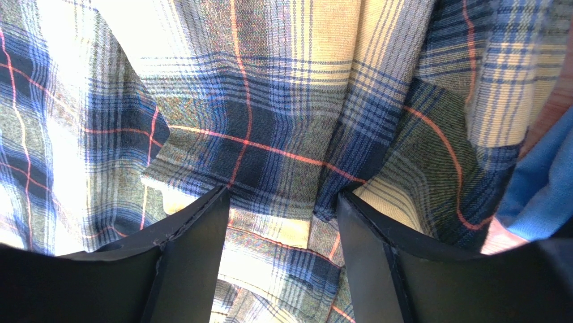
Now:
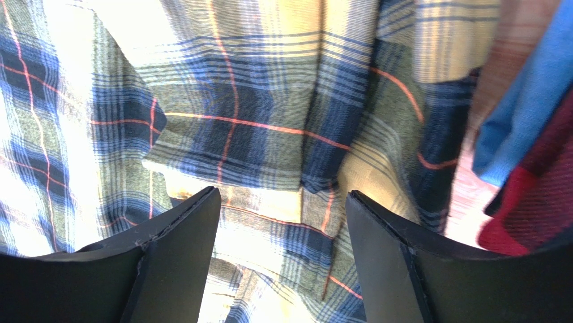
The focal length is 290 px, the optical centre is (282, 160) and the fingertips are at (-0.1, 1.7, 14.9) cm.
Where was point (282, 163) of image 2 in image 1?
[296, 194]
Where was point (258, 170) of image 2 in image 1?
[269, 199]
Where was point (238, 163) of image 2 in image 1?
[248, 188]
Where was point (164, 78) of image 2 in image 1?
[172, 91]
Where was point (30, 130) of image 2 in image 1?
[10, 127]
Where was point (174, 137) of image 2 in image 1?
[177, 153]
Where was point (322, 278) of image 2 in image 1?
[325, 306]
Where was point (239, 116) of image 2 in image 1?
[252, 138]
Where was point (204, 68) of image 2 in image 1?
[218, 84]
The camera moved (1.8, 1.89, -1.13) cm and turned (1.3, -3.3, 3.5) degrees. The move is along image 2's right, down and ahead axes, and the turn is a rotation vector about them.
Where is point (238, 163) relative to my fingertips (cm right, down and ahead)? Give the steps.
In image 1: (248, 188)
Lens distortion: small
Corrected for the turn = (248, 188) rotated by (-1.3, 3.3, -3.5) degrees = (267, 196)
Parallax in y = 196 - 163 = 33 px
Pixels from centre = 196 - 160 = 36 px
Depth = (focal length * move down - pixels from centre * move ahead) / parallax = (290 * 1.89 - 36 * (-1.13)) / 33 = (548.1 - (-40.68)) / 33 = 588.78 / 33 = 17.8 cm
Right of the camera = (x - centre x) * depth / focal length = (238 - 282) * 17.8 / 290 = -2.7 cm
Down from the camera = (y - centre y) * depth / focal length = (163 - 160) * 17.8 / 290 = 0.2 cm
From the fingertips = (right, down, depth) - fingertips = (-2.7, 0.2, 17.8) - (-0.1, 1.7, 14.9) = (-2.6, -1.5, 2.9) cm
Between the fingers? no
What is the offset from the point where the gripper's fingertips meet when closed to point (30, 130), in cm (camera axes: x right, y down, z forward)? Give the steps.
In image 1: (10, 127)
Lens distortion: small
Corrected for the turn = (10, 127) rotated by (-1.3, 3.3, -3.5) degrees = (39, 150)
Parallax in y = 150 - 130 = 20 px
Pixels from centre = 150 - 160 = -10 px
Depth = (focal length * move down - pixels from centre * move ahead) / parallax = (290 * 1.89 - (-10) * (-1.13)) / 20 = (548.1 - 11.3) / 20 = 536.8 / 20 = 26.8 cm
Right of the camera ~ -23.7 cm
Down from the camera ~ -2.8 cm
From the fingertips = (right, down, depth) - fingertips = (-23.7, -2.8, 26.8) - (-0.1, 1.7, 14.9) = (-23.6, -4.5, 11.9) cm
Between the fingers? no
